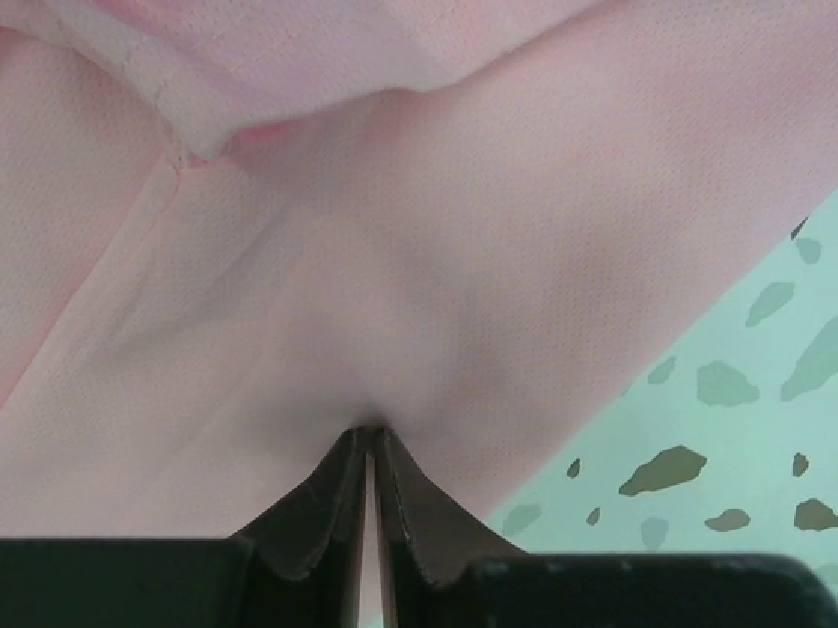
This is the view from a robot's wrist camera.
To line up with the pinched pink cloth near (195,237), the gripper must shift left.
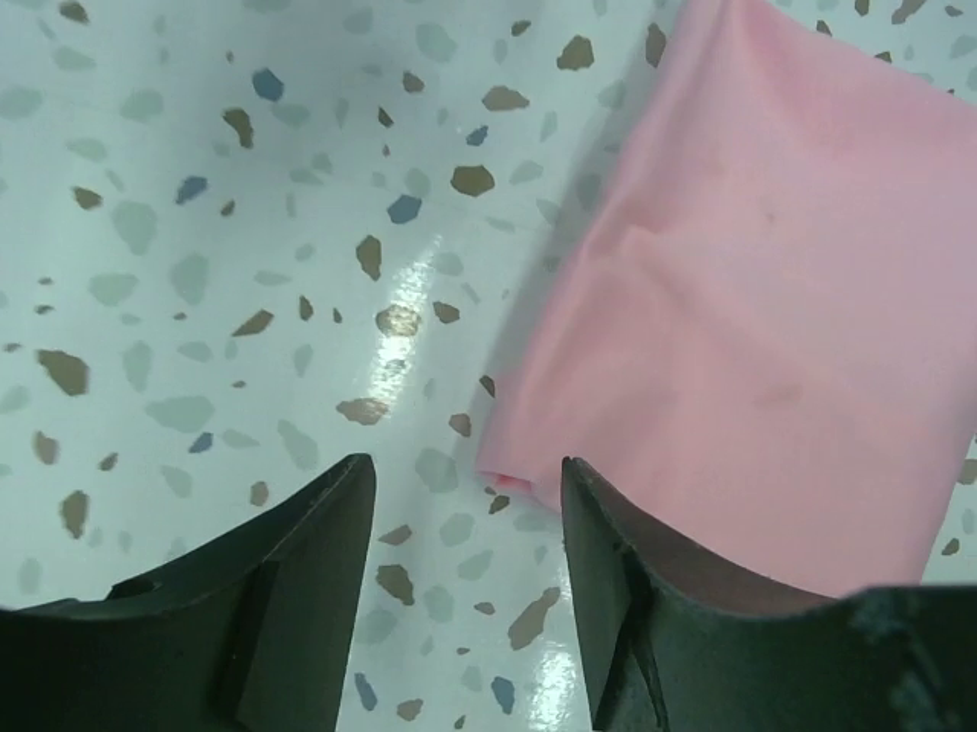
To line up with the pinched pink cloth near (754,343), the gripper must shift right.
